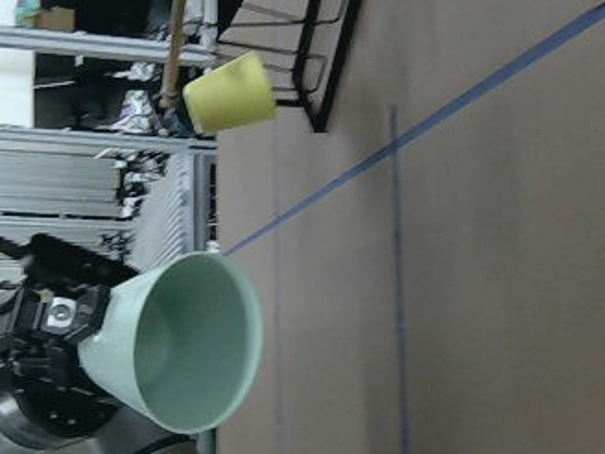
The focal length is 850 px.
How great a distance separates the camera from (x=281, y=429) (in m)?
1.11

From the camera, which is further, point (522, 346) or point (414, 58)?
point (414, 58)

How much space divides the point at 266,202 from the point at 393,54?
0.46m

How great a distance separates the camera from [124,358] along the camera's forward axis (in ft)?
1.57

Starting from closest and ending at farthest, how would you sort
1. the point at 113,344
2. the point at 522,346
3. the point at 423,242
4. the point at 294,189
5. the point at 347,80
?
the point at 113,344
the point at 522,346
the point at 423,242
the point at 347,80
the point at 294,189

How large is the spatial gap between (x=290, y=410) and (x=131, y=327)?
625 millimetres

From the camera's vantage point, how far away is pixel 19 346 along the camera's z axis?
0.56 metres

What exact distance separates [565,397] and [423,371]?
0.20 meters

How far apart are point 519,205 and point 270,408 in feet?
2.19

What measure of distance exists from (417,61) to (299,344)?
1.401 ft

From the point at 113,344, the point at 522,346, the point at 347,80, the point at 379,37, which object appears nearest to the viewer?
the point at 113,344

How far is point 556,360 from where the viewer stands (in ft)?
1.76

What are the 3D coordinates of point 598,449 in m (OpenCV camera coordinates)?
(0.167, 0.126, 0.495)

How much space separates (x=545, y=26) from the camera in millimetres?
565

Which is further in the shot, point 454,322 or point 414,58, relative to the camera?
point 414,58

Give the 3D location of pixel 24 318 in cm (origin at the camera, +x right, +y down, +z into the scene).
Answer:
(-18.3, 6.0, 54.8)

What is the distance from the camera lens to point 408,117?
761 millimetres

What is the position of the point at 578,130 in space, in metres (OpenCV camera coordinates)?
(0.164, -0.058, 0.526)

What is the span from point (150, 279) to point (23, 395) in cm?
14.7

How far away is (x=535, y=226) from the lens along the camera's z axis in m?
0.56

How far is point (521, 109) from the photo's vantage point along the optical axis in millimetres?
587

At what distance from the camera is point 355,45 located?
0.89 m

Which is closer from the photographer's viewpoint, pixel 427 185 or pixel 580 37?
pixel 580 37
